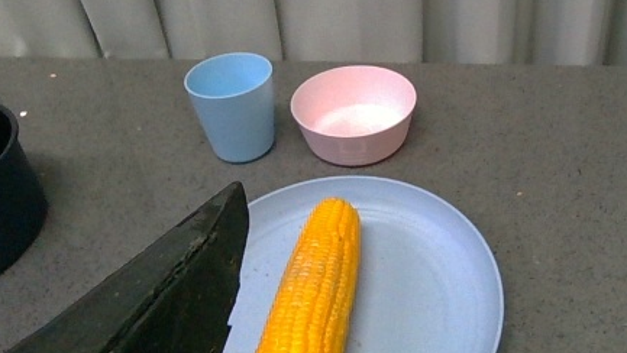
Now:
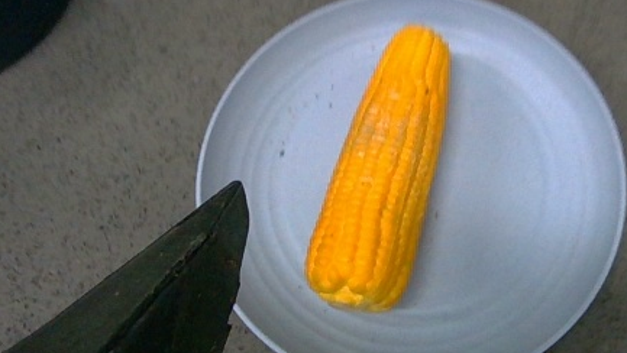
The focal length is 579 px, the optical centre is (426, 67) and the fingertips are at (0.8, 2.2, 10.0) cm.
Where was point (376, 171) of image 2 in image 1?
[303, 297]
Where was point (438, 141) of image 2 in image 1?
[353, 277]
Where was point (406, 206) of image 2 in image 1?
[328, 321]
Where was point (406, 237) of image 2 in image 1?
[330, 347]
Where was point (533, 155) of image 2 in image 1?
[434, 287]
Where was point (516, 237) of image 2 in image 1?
[426, 351]
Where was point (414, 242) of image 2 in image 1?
out of view
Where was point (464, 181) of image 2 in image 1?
[379, 315]
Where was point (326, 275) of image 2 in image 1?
out of view
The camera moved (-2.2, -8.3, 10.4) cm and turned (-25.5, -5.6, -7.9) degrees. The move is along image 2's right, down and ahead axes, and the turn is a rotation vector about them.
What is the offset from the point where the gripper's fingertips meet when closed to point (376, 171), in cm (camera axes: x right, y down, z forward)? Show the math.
Match in image 1: (303, 297)
Lens distortion: small
Without the rotation = (303, 297) rotated by (25.5, 5.6, 7.9) degrees = (357, 14)
Shift in y = 14 - 171 = -157 px
Pixels from centre = 14 - 67 = -53 px
Depth = (focal length * move down - pixels from centre * move ahead) / shift = (579 * (-8.3) - (-53) * 10.4) / (-157) = (-4805.7 - (-551.2)) / (-157) = -4254.5 / (-157) = 27.1 cm
Right of the camera = (x - centre x) * depth / focal length = (376 - 426) * 27.1 / 579 = -2.3 cm
Down from the camera = (y - centre y) * depth / focal length = (171 - 67) * 27.1 / 579 = 4.9 cm
From the fingertips = (right, down, depth) - fingertips = (-2.3, 4.9, 27.1) - (0.8, 2.2, 10.0) = (-3.1, 2.7, 17.1) cm
Would closing now pinch that exact spot? no
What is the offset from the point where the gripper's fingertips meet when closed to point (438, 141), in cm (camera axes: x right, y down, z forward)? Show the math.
Match in image 1: (353, 277)
Lens distortion: small
Without the rotation = (353, 277) rotated by (25.5, 5.6, 7.9) degrees = (404, 3)
Shift in y = 3 - 141 = -138 px
Pixels from centre = 3 - 67 = -64 px
Depth = (focal length * move down - pixels from centre * move ahead) / shift = (579 * (-8.3) - (-64) * 10.4) / (-138) = (-4805.7 - (-665.6)) / (-138) = -4140.1 / (-138) = 30.0 cm
Right of the camera = (x - centre x) * depth / focal length = (438 - 426) * 30.0 / 579 = 0.6 cm
Down from the camera = (y - centre y) * depth / focal length = (141 - 67) * 30.0 / 579 = 3.8 cm
From the fingertips = (right, down, depth) - fingertips = (0.6, 3.8, 30.0) - (0.8, 2.2, 10.0) = (-0.2, 1.6, 20.0) cm
Would closing now pinch that exact spot? no
